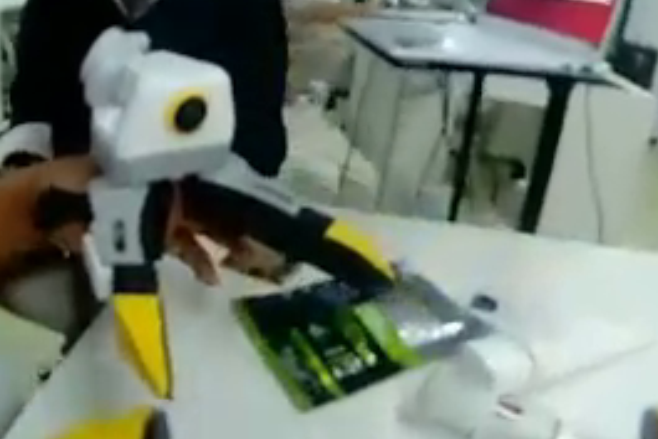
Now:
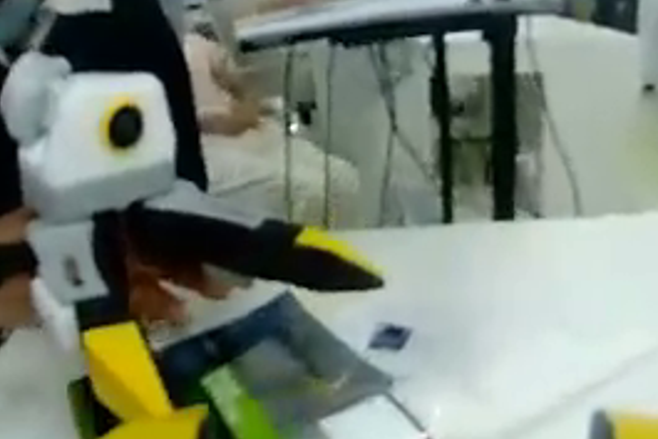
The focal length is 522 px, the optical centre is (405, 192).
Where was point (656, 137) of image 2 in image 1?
[653, 190]
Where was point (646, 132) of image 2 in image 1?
[646, 184]
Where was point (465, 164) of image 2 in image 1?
[472, 178]
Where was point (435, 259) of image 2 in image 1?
[505, 255]
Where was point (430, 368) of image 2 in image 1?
[513, 327]
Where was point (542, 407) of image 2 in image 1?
[587, 363]
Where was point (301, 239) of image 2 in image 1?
moved
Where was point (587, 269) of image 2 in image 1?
[611, 283]
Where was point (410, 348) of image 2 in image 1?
[497, 313]
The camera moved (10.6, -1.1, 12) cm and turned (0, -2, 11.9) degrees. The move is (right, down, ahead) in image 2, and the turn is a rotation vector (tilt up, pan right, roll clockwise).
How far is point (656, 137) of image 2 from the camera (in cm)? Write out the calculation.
In image 1: (653, 190)
Lens distortion: too large to triangulate
Depth by eye ~ 314.4 cm
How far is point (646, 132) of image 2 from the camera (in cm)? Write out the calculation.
In image 1: (646, 184)
Lens distortion: too large to triangulate
Depth by eye ~ 323.5 cm
